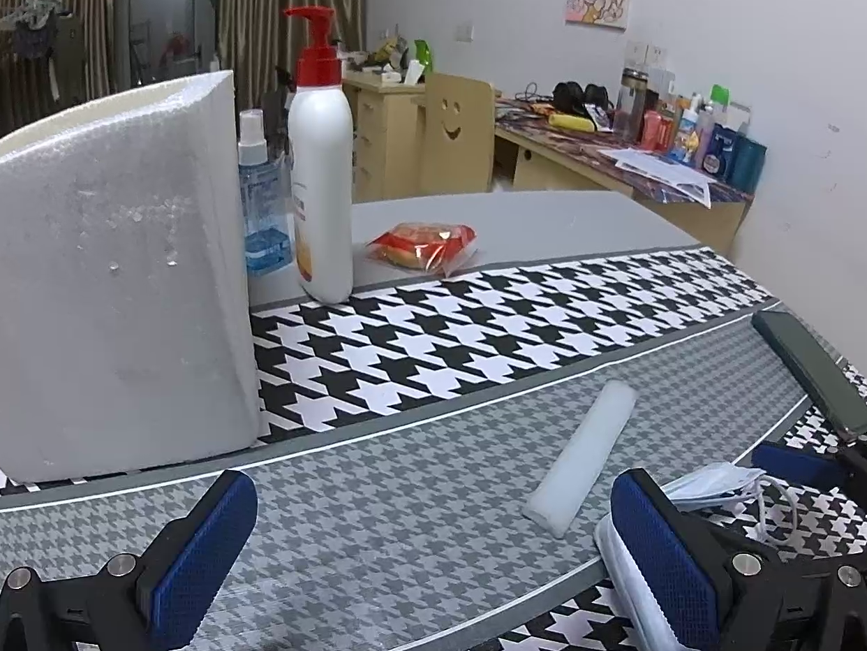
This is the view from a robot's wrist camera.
- Please estimate how far the white foam box @ (66, 285) lies from the small blue bottle @ (264, 193). Use metres. Format: JSON
- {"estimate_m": 0.203}
- The red snack packet — real length? Use metres. Format: JSON
- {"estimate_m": 0.085}
- So which is further, the white foam box or the red snack packet? Format: JSON
- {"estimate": "red snack packet"}
- Camera distance of the small blue bottle? Use metres. Format: JSON
- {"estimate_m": 0.288}
